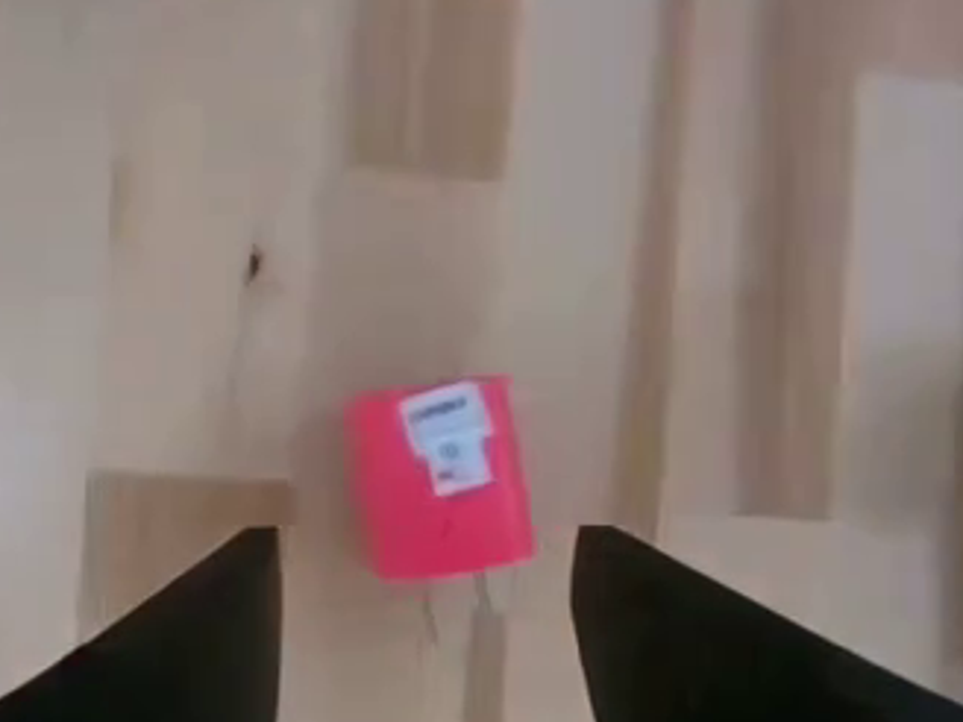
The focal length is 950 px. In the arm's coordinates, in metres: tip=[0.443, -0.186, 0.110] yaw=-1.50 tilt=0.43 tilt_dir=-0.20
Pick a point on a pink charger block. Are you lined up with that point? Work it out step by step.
Pink charger block: pixel (438, 479)
Going straight down, the gripper lands at: (337, 521)
Offset right in the image ≈ 0.017 m
Offset up in the image ≈ 0.010 m
Image right, in the arm's axes = (cos(yaw), sin(yaw)) = (cos(-1.50), sin(-1.50)) = (0.071, -0.997)
Image up, in the arm's axes = (-sin(yaw), cos(yaw)) = (0.997, 0.071)
Move = offset right × image right + offset up × image up = 0.017 × (0.071, -0.997) + 0.010 × (0.997, 0.071) = (0.011, -0.016) m
Target = tip + move = (0.443, -0.186) + (0.011, -0.016) = (0.454, -0.202) m
Distance to move = √(0.011² + (-0.016)²) = 0.019 m
Lined up (within 0.02 m)? 0.019 < 0.02, so yes
